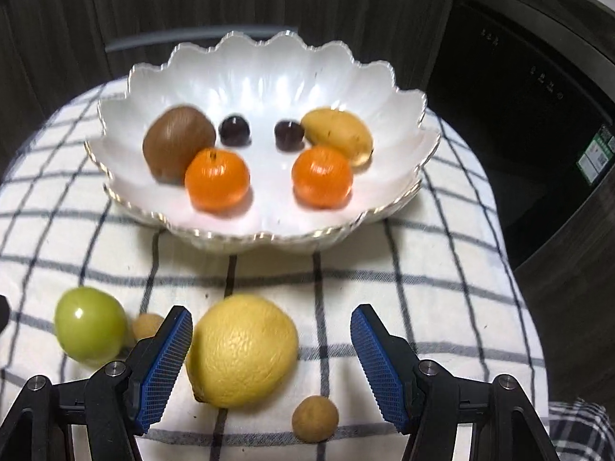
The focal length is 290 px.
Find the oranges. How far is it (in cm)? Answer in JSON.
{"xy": [218, 179], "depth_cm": 19.7}
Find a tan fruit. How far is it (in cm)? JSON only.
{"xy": [146, 325], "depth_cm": 15.9}
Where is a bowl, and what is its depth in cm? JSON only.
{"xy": [266, 65], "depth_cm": 30.5}
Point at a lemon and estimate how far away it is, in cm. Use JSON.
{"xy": [243, 349], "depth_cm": 12.5}
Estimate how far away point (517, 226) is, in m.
0.405
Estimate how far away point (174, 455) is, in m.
0.128
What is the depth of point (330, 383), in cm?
16.0
